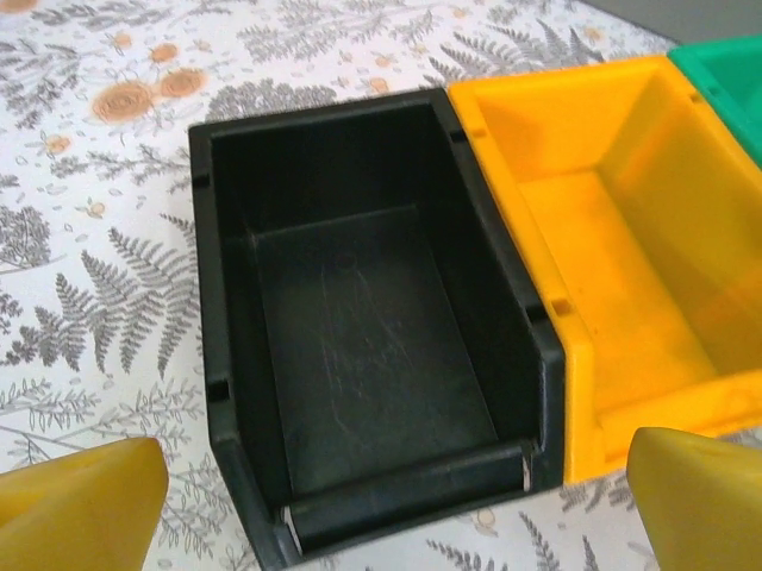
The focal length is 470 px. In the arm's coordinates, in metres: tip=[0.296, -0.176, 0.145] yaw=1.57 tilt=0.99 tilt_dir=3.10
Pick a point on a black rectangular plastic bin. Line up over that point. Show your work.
Black rectangular plastic bin: at (385, 353)
Spot straight below the gripper: (382, 501)
Gap right in the picture ≈ 0.003 m
Gap up in the picture ≈ 0.073 m
Picture right, in the arm's axes = (cos(yaw), sin(yaw)) = (cos(1.57), sin(1.57)) = (0.001, 1.000)
Picture up, in the arm's axes = (-sin(yaw), cos(yaw)) = (-1.000, 0.001)
Move = gap right × picture right + gap up × picture up = 0.003 × (0.001, 1.000) + 0.073 × (-1.000, 0.001) = (-0.073, 0.003) m
Target = tip + move = (0.296, -0.176) + (-0.073, 0.003) = (0.223, -0.173) m
Distance to move = √((-0.073)² + 0.003²) = 0.073 m
Lined up already (within 0.02 m)? 0.073 ≥ 0.02, so no
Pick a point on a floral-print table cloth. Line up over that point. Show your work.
Floral-print table cloth: at (107, 80)
Spot straight below the gripper: (382, 501)
Gap right in the picture ≈ -0.195 m
Gap up in the picture ≈ 0.282 m
Picture right, in the arm's axes = (cos(yaw), sin(yaw)) = (cos(1.57), sin(1.57)) = (0.001, 1.000)
Picture up, in the arm's axes = (-sin(yaw), cos(yaw)) = (-1.000, 0.001)
Move = gap right × picture right + gap up × picture up = -0.195 × (0.001, 1.000) + 0.282 × (-1.000, 0.001) = (-0.282, -0.195) m
Target = tip + move = (0.296, -0.176) + (-0.282, -0.195) = (0.014, -0.371) m
Distance to move = √((-0.282)² + (-0.195)²) = 0.343 m
Lined up already (within 0.02 m)? 0.343 ≥ 0.02, so no
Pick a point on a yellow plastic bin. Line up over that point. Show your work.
Yellow plastic bin: at (628, 193)
Spot straight below the gripper: (382, 501)
Gap right in the picture ≈ 0.147 m
Gap up in the picture ≈ 0.165 m
Picture right, in the arm's axes = (cos(yaw), sin(yaw)) = (cos(1.57), sin(1.57)) = (0.001, 1.000)
Picture up, in the arm's axes = (-sin(yaw), cos(yaw)) = (-1.000, 0.001)
Move = gap right × picture right + gap up × picture up = 0.147 × (0.001, 1.000) + 0.165 × (-1.000, 0.001) = (-0.165, 0.147) m
Target = tip + move = (0.296, -0.176) + (-0.165, 0.147) = (0.131, -0.029) m
Distance to move = √((-0.165)² + 0.147²) = 0.221 m
Lined up already (within 0.02 m)? 0.221 ≥ 0.02, so no
